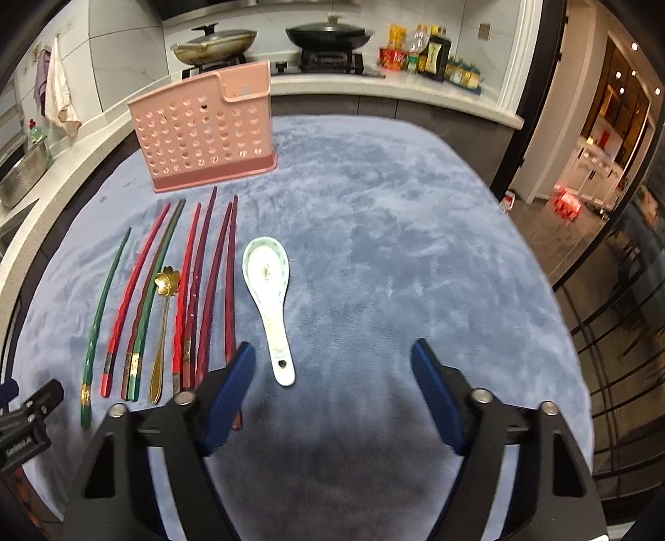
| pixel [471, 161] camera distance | 816 millimeters |
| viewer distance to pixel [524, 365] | 162 millimeters |
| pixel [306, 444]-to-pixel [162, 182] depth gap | 147 millimeters |
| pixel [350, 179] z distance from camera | 293 millimeters |
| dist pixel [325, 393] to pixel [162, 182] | 337 millimeters |
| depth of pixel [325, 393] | 156 millimeters |
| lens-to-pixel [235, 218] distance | 249 millimeters |
